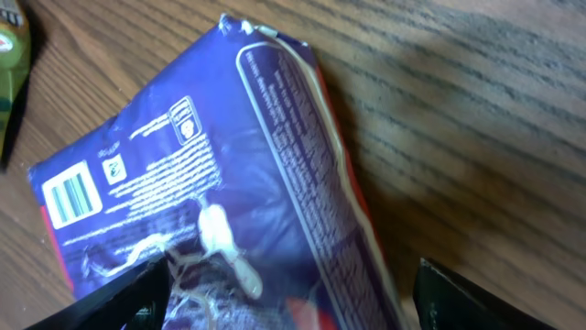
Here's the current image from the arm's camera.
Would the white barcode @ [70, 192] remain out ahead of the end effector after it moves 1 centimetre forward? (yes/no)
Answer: Yes.
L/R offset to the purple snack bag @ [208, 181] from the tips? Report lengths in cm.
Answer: Left by 2.4 centimetres.
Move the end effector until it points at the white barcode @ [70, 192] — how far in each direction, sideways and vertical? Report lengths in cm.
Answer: Left by 8.0 centimetres and up by 1.7 centimetres.
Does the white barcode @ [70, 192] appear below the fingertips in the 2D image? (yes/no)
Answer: No.
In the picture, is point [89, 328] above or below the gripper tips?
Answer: Below.
